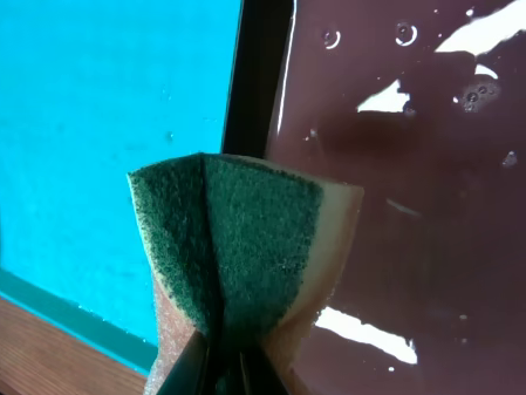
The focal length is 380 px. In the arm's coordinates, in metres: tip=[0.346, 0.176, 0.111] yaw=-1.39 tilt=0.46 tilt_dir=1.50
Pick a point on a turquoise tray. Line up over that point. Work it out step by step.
Turquoise tray: pixel (87, 97)
Going straight down, the gripper lands at: (322, 215)
Gap right in the image ≈ -0.156 m
Gap up in the image ≈ 0.054 m
Image right, in the arm's axes = (cos(yaw), sin(yaw)) = (cos(-1.39), sin(-1.39)) = (0.180, -0.984)
Image up, in the arm's axes = (-sin(yaw), cos(yaw)) = (0.984, 0.180)
Move = gap right × image right + gap up × image up = -0.156 × (0.180, -0.984) + 0.054 × (0.984, 0.180) = (0.025, 0.163) m
Goal = tip + move = (0.346, 0.176) + (0.025, 0.163) = (0.371, 0.339) m
Distance to move = √(0.025² + 0.163²) = 0.165 m
Already lined up (within 0.02 m)? 0.165 ≥ 0.02, so no
